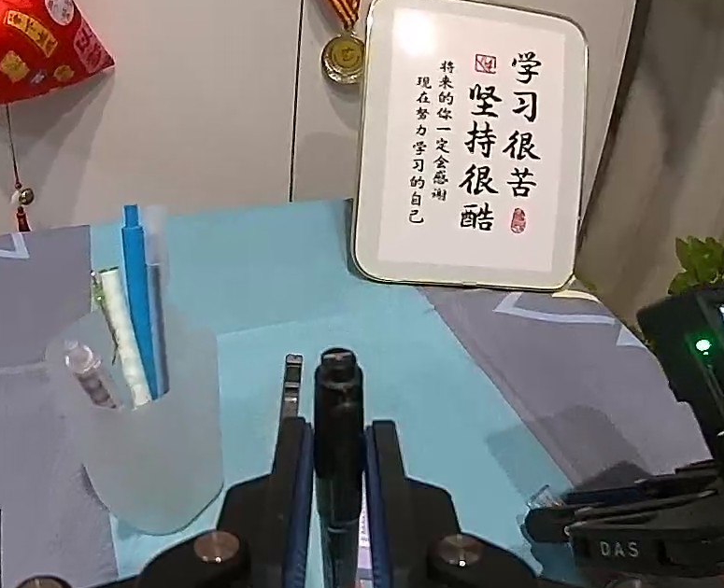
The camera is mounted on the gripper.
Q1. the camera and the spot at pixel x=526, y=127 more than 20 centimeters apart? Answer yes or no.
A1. Yes.

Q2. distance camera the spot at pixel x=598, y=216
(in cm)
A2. Around 102.2 centimeters.

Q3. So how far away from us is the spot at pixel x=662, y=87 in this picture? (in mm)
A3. Depth: 837 millimeters.

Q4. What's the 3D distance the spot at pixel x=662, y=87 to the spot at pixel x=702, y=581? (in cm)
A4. 84.4 centimeters

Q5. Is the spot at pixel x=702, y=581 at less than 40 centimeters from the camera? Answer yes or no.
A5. Yes.

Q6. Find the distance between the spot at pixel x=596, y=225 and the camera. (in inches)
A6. Approximately 40.7 inches.

